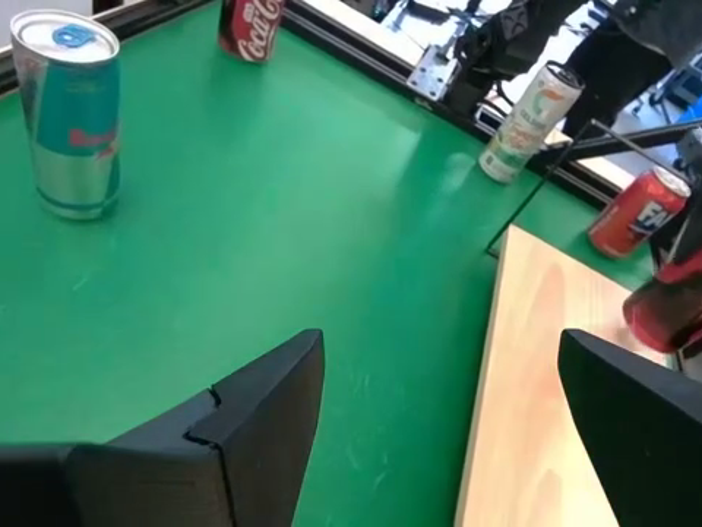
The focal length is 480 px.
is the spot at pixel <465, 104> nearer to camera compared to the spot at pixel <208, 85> no
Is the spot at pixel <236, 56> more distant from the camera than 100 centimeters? no
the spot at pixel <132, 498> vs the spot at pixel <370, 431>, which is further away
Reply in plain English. Between the spot at pixel <132, 498> and the spot at pixel <370, 431>, the one lying at greater depth is the spot at pixel <370, 431>.
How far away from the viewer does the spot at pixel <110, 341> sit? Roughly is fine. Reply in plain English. The spot at pixel <110, 341> is at a depth of 33 centimeters.
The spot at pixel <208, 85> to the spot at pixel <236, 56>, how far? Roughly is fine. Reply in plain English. The vector from the spot at pixel <208, 85> to the spot at pixel <236, 56> has a length of 9 centimeters.
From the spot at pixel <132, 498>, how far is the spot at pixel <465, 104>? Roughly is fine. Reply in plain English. The Euclidean distance from the spot at pixel <132, 498> to the spot at pixel <465, 104> measures 71 centimeters.
